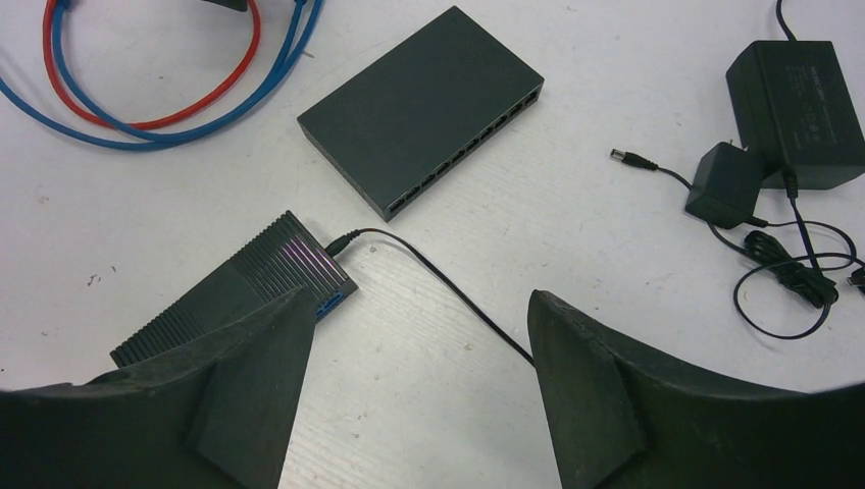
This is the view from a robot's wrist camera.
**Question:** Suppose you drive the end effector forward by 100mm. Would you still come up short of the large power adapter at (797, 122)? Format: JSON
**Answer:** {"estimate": true}

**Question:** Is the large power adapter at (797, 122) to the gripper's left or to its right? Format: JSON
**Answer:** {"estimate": "right"}

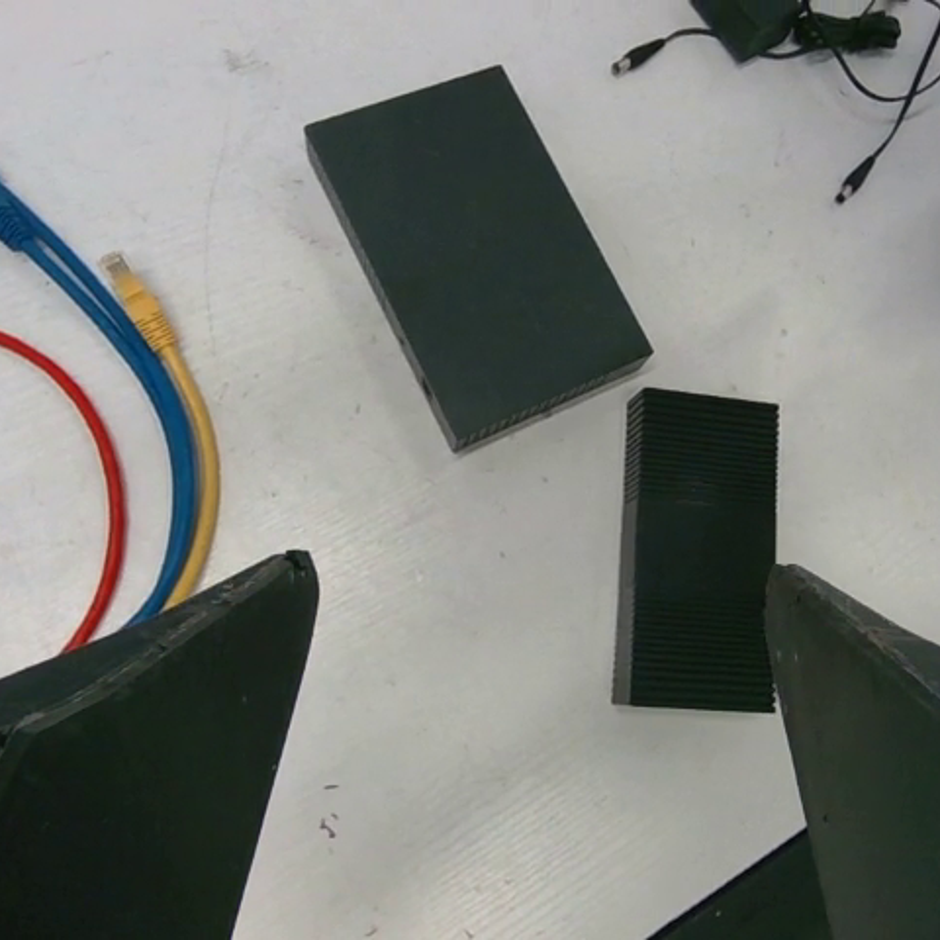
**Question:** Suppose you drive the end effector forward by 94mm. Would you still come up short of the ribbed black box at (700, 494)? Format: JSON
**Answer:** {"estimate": true}

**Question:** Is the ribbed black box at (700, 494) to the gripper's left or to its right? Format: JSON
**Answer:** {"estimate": "right"}

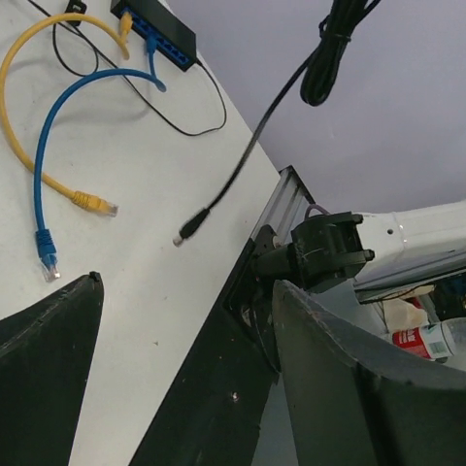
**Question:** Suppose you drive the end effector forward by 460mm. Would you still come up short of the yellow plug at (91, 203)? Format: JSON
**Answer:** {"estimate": false}

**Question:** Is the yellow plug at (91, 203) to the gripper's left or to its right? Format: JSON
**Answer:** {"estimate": "left"}

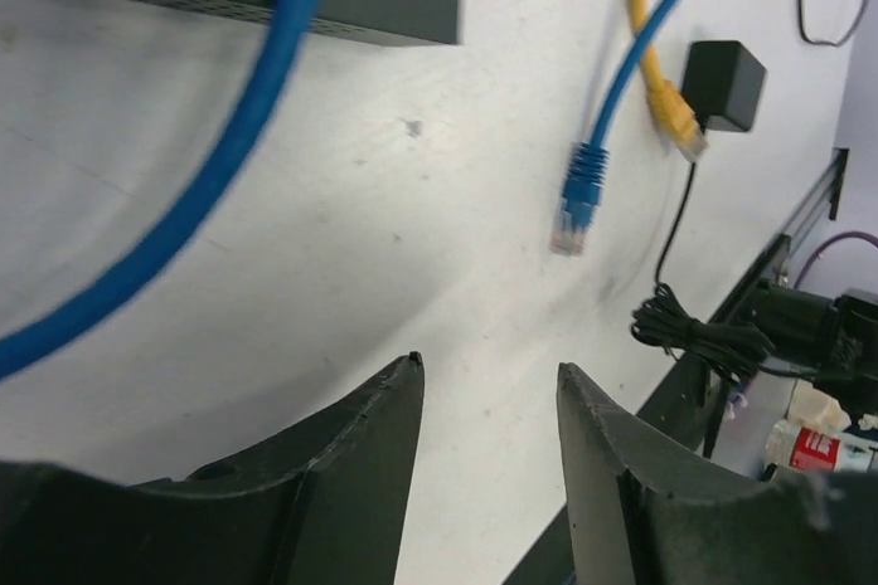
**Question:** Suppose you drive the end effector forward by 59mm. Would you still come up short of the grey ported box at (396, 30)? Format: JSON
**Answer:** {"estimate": false}

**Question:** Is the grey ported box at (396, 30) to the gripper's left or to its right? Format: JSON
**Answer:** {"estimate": "left"}

